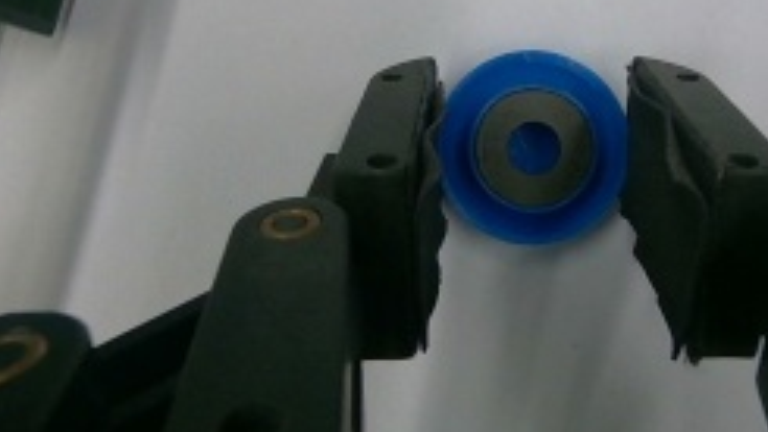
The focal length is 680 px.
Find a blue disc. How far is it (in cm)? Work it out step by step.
Pixel: (531, 139)
Opposite edges: (532, 51), (532, 242)
Apparent span = 242 − 51 = 191 px
Real span ≈ 2.7 cm
Distance from the camera = focal length × real span ÷ apparent span = 680 × 2.7 ÷ 191 = 9.6 cm
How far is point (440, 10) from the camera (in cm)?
11.2
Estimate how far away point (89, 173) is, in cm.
10.9
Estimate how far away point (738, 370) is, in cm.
10.9
